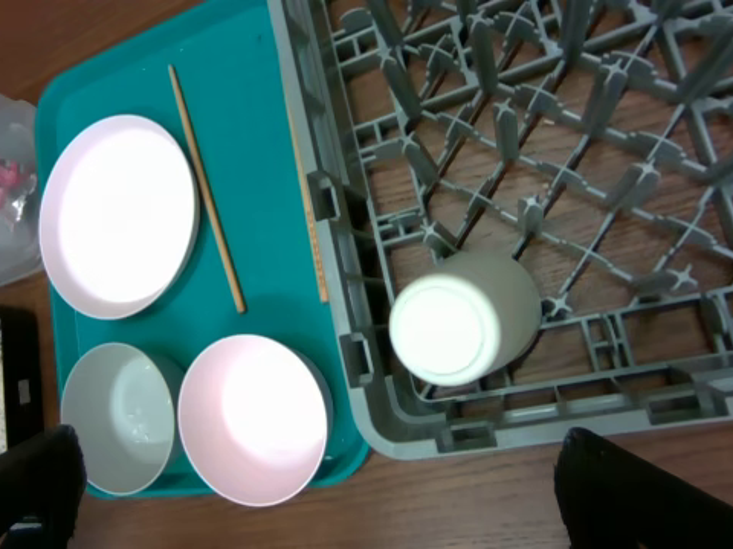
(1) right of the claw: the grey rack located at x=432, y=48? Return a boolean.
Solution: true
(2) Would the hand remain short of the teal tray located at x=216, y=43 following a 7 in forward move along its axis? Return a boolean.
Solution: true
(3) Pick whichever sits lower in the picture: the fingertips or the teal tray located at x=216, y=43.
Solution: the fingertips
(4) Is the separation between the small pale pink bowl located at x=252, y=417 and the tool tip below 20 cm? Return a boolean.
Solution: false
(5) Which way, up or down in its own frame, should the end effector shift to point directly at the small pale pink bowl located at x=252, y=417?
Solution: down
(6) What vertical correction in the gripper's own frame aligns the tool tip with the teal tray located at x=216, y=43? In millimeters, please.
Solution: 75 mm up
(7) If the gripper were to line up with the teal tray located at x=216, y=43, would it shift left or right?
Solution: left
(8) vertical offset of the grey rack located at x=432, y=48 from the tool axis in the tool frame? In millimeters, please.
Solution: 71 mm up
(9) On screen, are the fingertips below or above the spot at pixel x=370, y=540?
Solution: above
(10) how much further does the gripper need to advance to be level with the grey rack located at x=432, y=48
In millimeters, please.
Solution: 307 mm
